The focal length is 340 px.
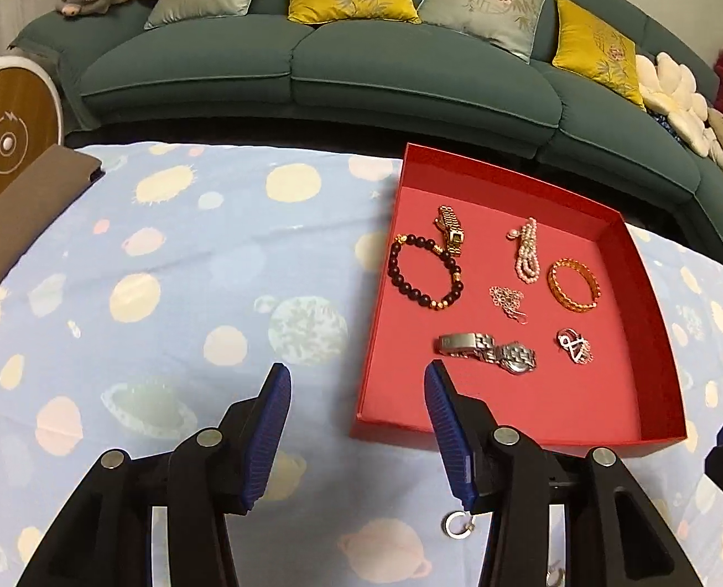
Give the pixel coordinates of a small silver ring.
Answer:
[457, 525]

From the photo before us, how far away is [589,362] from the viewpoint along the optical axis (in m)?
0.228

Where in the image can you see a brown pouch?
(20, 216)

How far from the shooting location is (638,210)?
1.084 metres

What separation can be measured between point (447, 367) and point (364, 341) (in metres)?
0.057

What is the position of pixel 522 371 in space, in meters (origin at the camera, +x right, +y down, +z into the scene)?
(0.111, 0.054, 0.214)

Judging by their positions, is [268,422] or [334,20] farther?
[334,20]

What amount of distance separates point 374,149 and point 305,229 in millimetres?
865

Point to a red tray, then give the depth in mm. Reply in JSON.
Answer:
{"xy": [650, 303], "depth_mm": 218}

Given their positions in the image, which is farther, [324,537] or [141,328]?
[141,328]

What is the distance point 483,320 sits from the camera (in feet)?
0.788

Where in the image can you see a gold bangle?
(572,284)

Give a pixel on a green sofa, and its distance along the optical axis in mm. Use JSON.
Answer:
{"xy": [413, 64], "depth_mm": 671}

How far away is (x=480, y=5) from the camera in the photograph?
0.770 meters

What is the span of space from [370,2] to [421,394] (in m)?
1.114

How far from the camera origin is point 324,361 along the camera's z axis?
0.210 metres

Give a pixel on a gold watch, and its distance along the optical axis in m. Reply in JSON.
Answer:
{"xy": [450, 228], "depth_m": 0.275}

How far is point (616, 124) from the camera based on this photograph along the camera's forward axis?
69.4cm

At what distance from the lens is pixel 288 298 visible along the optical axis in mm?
233

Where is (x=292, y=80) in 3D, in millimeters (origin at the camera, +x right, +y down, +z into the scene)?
(-166, -511, 698)

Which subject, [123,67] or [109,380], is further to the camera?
[123,67]

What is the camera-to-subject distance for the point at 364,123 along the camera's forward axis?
0.805m

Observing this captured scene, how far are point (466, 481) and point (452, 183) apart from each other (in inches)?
11.16
